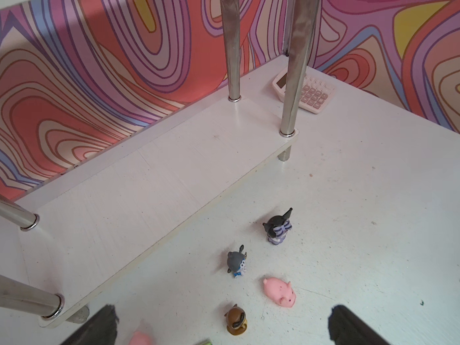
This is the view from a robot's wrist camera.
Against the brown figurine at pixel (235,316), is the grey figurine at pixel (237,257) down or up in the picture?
up
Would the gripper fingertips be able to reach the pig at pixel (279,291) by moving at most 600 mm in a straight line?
yes
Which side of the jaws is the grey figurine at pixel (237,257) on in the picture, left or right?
right
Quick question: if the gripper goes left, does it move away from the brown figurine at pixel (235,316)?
yes
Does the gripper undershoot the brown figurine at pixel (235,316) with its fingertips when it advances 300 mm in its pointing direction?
no
